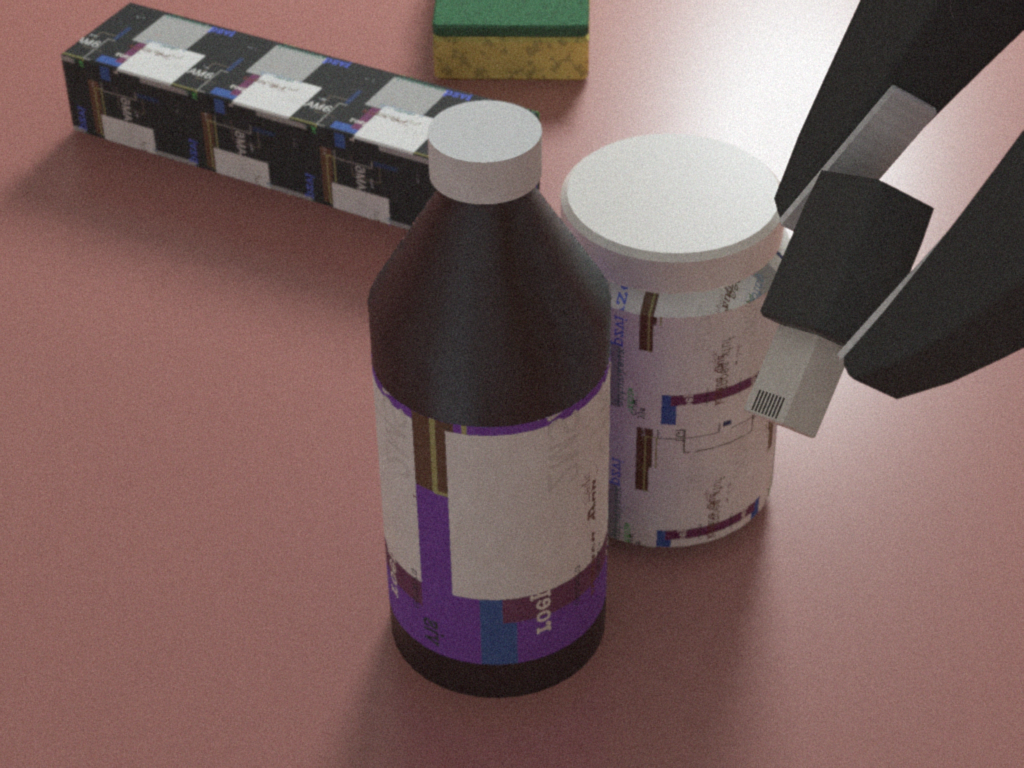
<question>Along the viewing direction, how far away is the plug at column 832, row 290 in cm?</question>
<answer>32cm</answer>
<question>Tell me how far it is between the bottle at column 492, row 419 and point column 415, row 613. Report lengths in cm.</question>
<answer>9cm</answer>
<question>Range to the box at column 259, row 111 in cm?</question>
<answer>84cm</answer>
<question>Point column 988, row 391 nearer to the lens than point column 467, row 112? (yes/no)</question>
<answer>No</answer>
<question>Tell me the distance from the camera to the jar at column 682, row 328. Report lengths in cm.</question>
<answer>63cm</answer>
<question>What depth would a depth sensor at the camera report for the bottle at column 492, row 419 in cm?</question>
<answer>57cm</answer>
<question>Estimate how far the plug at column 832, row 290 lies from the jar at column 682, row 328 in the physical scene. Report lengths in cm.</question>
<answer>31cm</answer>
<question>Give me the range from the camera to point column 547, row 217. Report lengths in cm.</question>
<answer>57cm</answer>
